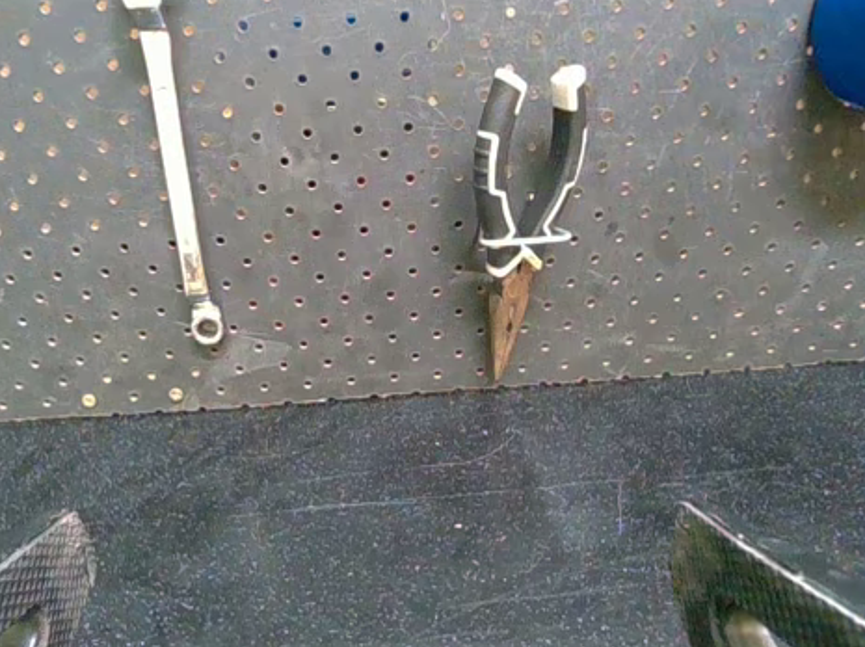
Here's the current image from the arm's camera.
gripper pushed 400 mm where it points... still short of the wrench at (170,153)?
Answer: No.
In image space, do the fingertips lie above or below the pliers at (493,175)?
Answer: Below.
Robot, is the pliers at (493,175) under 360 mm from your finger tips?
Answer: Yes.
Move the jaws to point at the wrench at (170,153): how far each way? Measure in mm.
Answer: Left by 114 mm, up by 14 mm.
